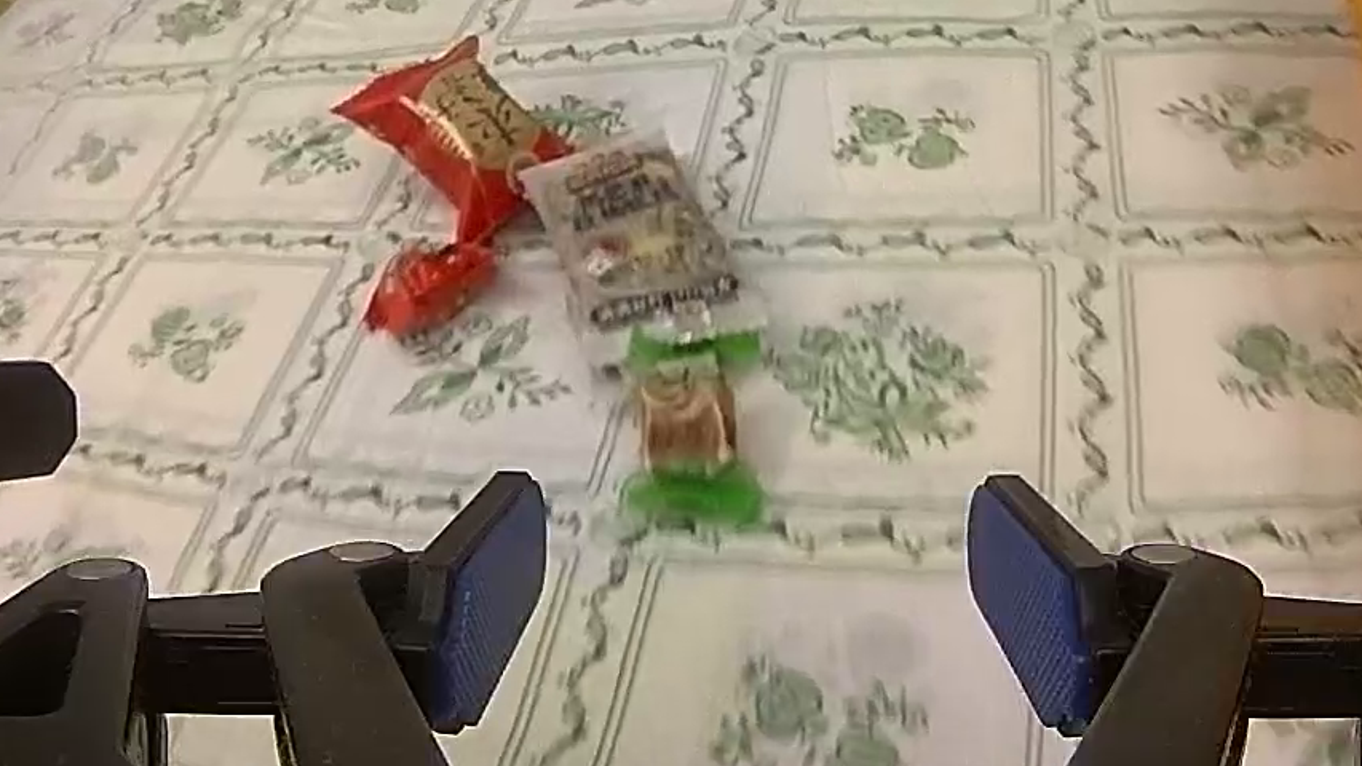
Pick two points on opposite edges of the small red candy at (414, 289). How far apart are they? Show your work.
Real size ≈ 2.9 cm
Edges: (373, 291), (482, 287)
Size in the image = √((482 − 373)² + (291 − 287)²) = 109 px
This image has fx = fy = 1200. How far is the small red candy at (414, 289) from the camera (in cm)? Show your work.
Distance from the camera = focal length × real size ÷ size in the image = 1200 × 2.9 ÷ 109 = 31.9 cm
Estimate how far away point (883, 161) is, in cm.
32.5
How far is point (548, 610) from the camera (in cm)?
23.8
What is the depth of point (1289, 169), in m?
0.294
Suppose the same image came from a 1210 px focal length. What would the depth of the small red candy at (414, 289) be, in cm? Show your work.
Distance from the camera = focal length × real size ÷ size in the image = 1210 × 2.9 ÷ 109 = 32.2 cm
